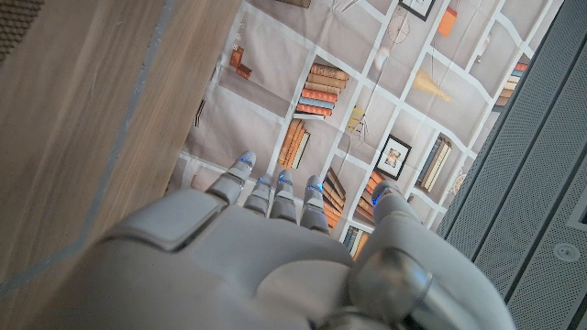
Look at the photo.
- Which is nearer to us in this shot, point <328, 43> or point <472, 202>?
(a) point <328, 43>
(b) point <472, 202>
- a
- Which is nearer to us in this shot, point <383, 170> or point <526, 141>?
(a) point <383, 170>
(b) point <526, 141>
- a
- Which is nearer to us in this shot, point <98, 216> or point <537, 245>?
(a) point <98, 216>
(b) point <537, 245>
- a
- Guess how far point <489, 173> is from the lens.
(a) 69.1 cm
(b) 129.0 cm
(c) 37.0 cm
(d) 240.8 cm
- b
